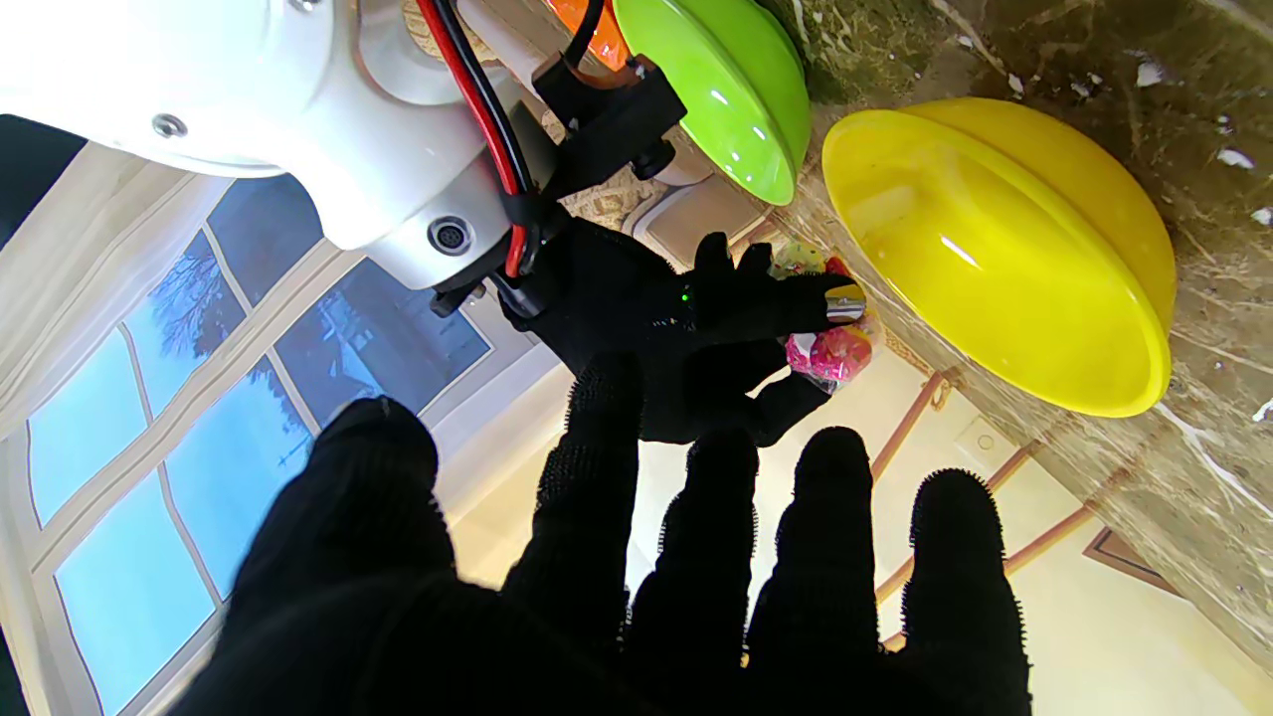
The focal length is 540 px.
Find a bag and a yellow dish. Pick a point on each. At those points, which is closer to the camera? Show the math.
Bag: at (841, 354), depth ≈ 20.0 cm
Yellow dish: at (1005, 250), depth ≈ 23.0 cm
Compare the depths: 20.0 < 23.0
Closer: bag
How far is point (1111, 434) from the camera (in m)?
0.33
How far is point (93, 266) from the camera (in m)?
0.81
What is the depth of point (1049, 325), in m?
0.23
